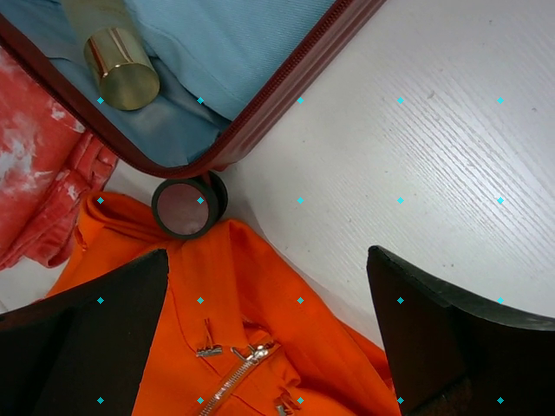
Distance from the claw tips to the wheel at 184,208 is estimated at 15.3 cm.
